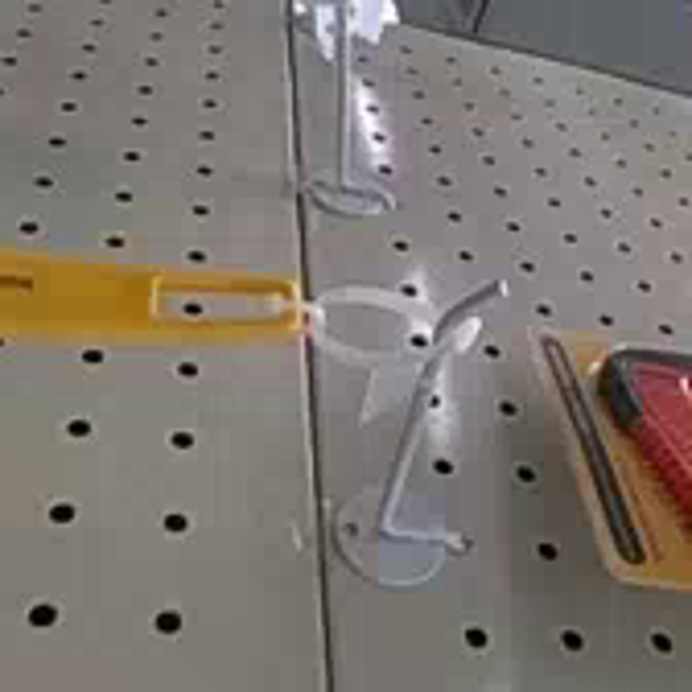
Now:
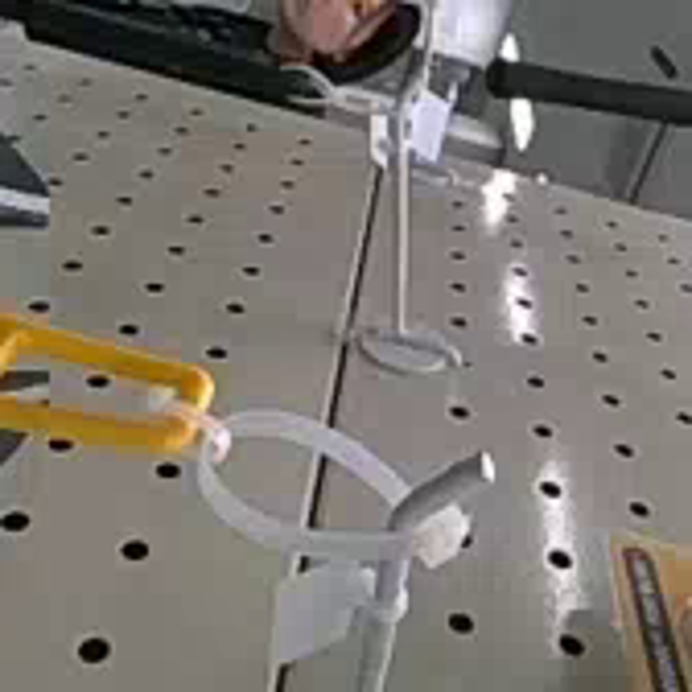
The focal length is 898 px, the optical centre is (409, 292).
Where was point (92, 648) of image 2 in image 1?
[180, 439]
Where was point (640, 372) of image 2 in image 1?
[532, 202]
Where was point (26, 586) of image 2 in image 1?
[118, 401]
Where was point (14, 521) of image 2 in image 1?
[92, 356]
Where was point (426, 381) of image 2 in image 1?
[371, 222]
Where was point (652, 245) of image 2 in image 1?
[530, 88]
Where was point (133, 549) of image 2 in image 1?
[186, 369]
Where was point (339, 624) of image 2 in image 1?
[400, 392]
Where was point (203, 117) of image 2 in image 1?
out of view
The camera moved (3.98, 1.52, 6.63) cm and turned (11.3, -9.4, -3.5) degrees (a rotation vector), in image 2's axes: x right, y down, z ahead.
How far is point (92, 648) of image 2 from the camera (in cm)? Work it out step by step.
In image 1: (180, 439)
Lens distortion: small
Without the rotation = (180, 439) rotated by (-11.3, 9.4, 3.5) degrees = (310, 612)
Shift in x = 310 − 92 = 218 px
Pixels from centre = 310 − 409 = -99 px
Depth = (focal length × move right − pixels from centre × move ahead) / shift = (898 × 3.98 − (-99) × 6.63) / 218 = (3574.04 − (-656.37)) / 218 = 4230.41 / 218 = 19.4 cm
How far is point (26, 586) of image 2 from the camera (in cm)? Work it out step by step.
In image 1: (118, 401)
Lens distortion: small
Without the rotation = (118, 401) rotated by (-11.3, 9.4, 3.5) degrees = (254, 566)
Shift in x = 254 − 26 = 228 px
Pixels from centre = 254 − 409 = -155 px
Depth = (focal length × move right − pixels from centre × move ahead) / shift = (898 × 3.98 − (-155) × 6.63) / 228 = (3574.04 − (-1027.65)) / 228 = 4601.69 / 228 = 20.2 cm
